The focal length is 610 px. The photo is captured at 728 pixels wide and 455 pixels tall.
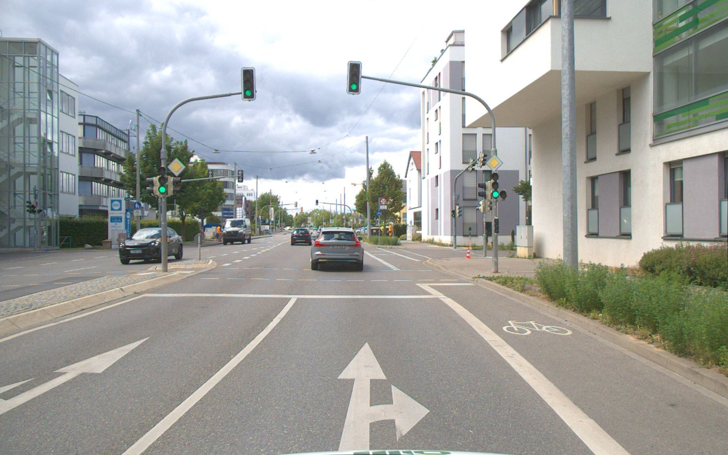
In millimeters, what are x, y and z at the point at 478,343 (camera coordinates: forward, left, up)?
(8376, -1486, -1556)

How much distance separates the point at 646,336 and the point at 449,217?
142 feet

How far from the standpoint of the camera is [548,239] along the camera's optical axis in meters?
29.1

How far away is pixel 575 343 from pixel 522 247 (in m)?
22.4

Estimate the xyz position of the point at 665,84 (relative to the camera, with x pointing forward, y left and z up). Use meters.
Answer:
(20.26, -9.78, 4.39)

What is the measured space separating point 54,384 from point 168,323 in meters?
3.68

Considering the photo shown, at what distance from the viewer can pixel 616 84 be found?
21879 mm

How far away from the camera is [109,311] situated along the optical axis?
11.2 metres

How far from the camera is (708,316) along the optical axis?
21.2 ft

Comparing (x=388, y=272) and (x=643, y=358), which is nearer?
(x=643, y=358)

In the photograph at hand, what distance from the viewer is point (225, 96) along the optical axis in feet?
64.9

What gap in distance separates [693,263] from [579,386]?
11.1 metres

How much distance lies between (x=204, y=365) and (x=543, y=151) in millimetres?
25317

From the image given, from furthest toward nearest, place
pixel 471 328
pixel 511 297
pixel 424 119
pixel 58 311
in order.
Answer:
pixel 424 119
pixel 511 297
pixel 58 311
pixel 471 328

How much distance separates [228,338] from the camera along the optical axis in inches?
337

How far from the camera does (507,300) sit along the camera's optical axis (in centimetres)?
1334

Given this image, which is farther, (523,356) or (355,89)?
(355,89)

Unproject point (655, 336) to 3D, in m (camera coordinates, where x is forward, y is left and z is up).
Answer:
(8.07, -3.76, -1.42)

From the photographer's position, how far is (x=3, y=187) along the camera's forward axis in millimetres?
43481

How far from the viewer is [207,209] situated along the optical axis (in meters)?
70.0

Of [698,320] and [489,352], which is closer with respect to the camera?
[698,320]

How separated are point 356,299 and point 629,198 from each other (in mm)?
13497

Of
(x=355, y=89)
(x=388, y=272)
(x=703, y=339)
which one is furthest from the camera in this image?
(x=388, y=272)
